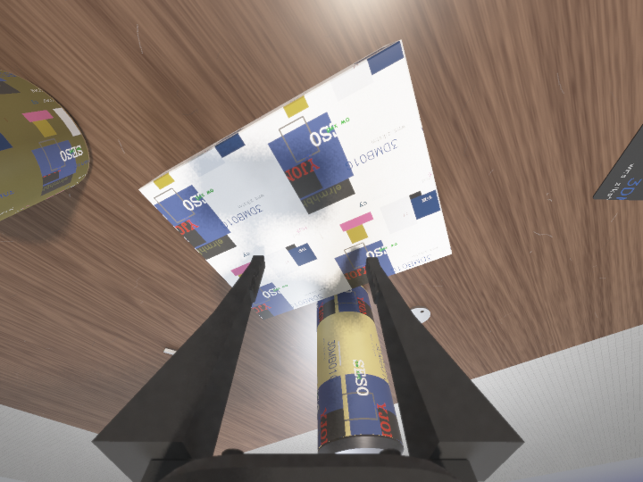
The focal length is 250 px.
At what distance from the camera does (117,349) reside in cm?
30.7

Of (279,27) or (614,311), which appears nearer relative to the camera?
(279,27)

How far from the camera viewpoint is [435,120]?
0.169 metres

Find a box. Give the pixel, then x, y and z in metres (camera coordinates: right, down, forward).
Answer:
[314, 188], at (-0.004, -0.033, 0.159)

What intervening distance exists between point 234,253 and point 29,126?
0.128m

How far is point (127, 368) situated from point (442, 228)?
0.413m

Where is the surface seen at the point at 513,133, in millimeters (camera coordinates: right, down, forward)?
(134, -75, 175)

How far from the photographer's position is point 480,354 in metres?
0.329

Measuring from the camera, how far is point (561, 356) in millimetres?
1478

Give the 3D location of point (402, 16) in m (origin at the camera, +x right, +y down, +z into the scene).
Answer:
(0.045, -0.124, 0.139)

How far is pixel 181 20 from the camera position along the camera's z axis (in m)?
0.138

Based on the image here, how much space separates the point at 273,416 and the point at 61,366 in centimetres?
30.4

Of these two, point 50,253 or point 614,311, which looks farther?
point 614,311

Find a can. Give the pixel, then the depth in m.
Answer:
(352, 379), 0.165 m

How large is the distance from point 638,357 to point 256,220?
2453mm

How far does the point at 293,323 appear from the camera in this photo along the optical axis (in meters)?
0.286

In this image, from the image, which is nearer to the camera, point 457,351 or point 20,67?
point 20,67

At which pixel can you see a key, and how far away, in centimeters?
(421, 312), 27.5 centimeters

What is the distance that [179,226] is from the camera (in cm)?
17.2

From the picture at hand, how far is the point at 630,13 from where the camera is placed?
0.140 m
